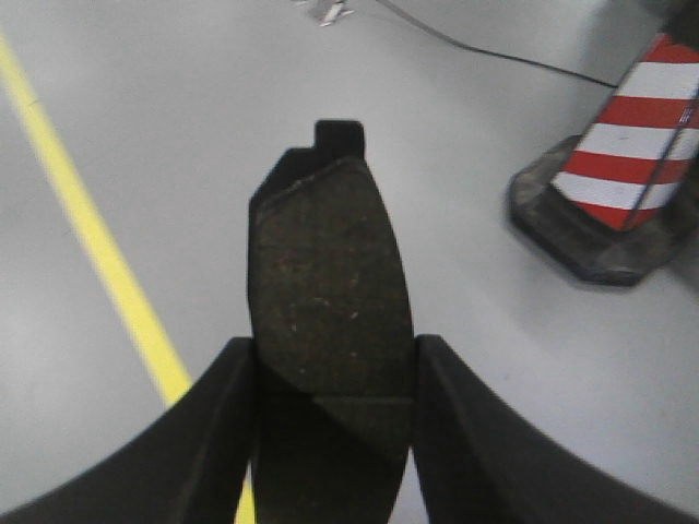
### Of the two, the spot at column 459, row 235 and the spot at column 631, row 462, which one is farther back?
Looks like the spot at column 459, row 235.

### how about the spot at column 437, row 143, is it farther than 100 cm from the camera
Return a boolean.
True

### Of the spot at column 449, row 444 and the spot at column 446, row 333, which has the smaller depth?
The spot at column 449, row 444 is nearer.

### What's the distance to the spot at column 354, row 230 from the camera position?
About 13 cm.

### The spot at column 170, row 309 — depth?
Close to 125 cm.

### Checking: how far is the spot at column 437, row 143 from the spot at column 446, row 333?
The distance is about 60 cm.

